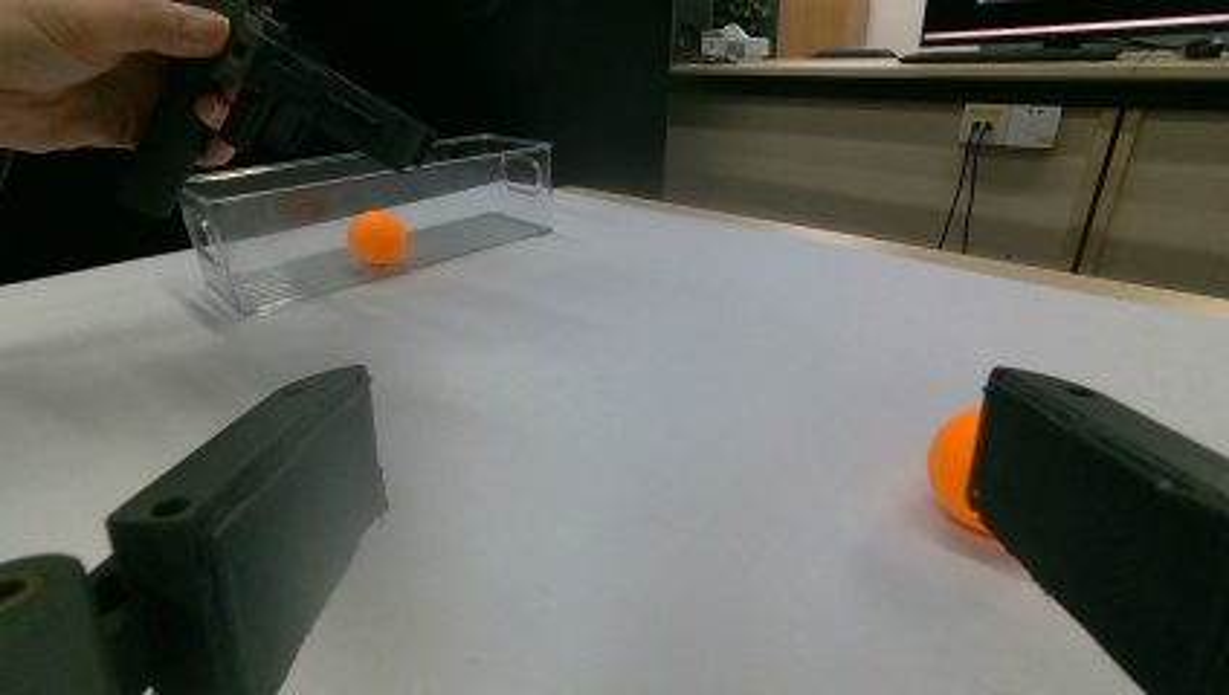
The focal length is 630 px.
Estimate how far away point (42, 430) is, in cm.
27.8
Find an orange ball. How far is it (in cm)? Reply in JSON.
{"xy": [378, 238], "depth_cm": 42.4}
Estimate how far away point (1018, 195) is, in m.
1.34
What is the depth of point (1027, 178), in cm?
131.5
